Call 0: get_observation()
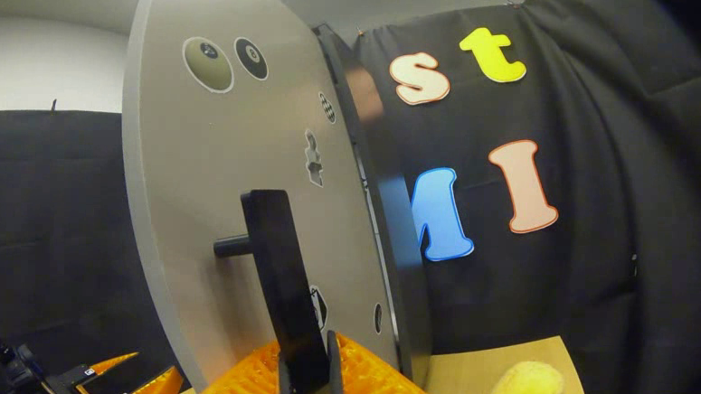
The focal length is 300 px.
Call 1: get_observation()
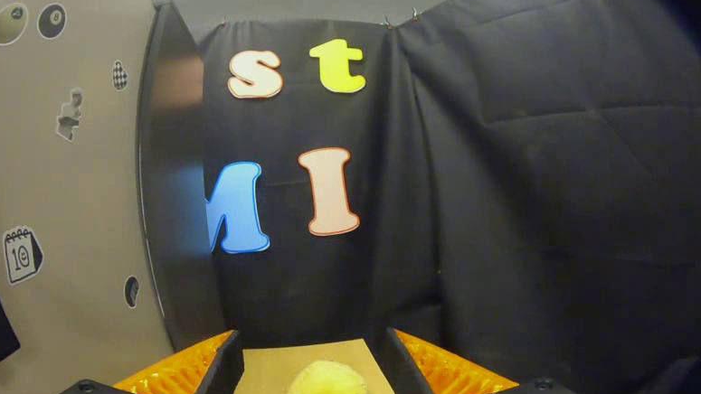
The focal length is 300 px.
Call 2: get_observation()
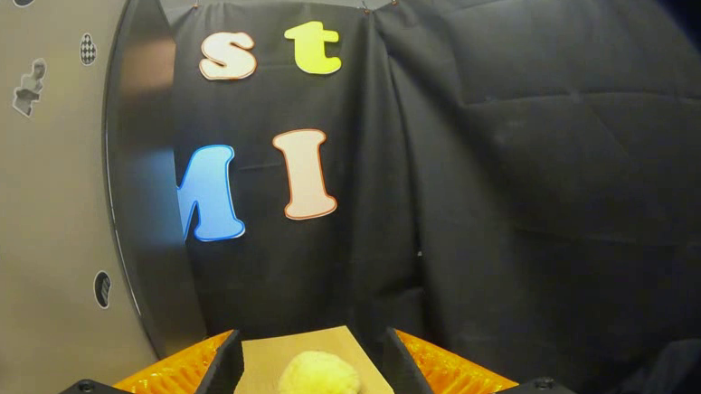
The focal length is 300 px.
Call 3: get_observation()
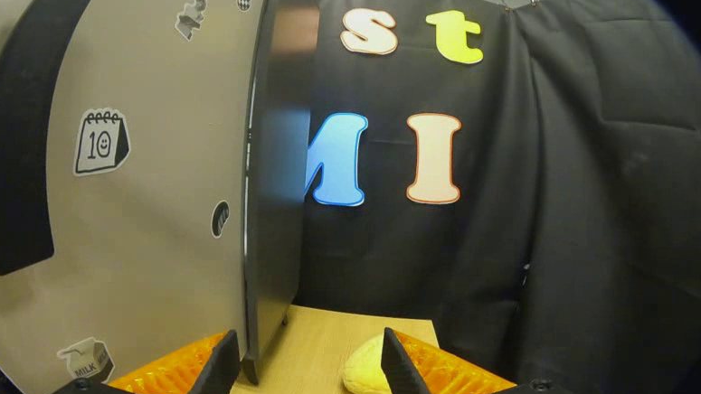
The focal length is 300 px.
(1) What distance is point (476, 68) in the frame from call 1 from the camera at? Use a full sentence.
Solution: From where the picture was taken, point (476, 68) in the frame from call 1 is about 72.1 centimeters away.
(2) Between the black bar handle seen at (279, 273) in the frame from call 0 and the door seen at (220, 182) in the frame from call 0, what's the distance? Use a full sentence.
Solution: Between the black bar handle seen at (279, 273) in the frame from call 0 and the door seen at (220, 182) in the frame from call 0, the distance is 5.4 centimeters.
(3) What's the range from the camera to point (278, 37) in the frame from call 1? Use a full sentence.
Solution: Looking through the camera, point (278, 37) in the frame from call 1 is about 89.7 centimeters away.
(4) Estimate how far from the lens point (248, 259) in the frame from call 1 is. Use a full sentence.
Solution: Point (248, 259) in the frame from call 1 lies at roughly 80.0 centimeters from the camera.
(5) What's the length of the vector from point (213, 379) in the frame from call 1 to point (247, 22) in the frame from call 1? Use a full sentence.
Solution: In the real scene, point (213, 379) in the frame from call 1 and point (247, 22) in the frame from call 1 are separated by 121.4 centimeters, point to point.
